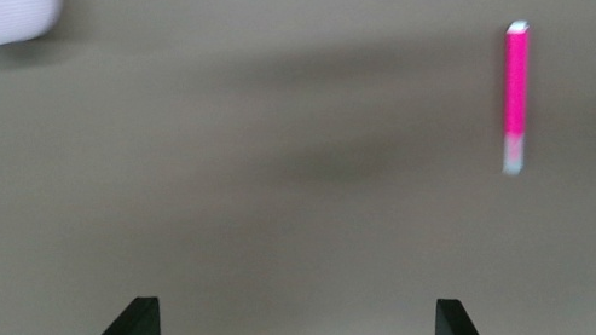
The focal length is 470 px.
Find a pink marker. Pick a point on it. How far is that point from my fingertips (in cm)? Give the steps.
Where the fingertips would meet: pixel (299, 309), depth ≈ 16.4 cm
Pink marker: pixel (516, 36), depth ≈ 37.8 cm
Ahead = object depth − fingertip depth = 37.8 − 16.4 = 21.4 cm
Right of the fingertips ≈ 16.2 cm
Down from the fingertips ≈ -13.9 cm
Distance = √(ahead² + right² + down²) = √(21.4² + 16.2² + (-13.9)²) = 30.2 cm
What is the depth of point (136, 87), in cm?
39.4
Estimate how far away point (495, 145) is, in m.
0.419
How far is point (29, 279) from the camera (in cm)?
45.3
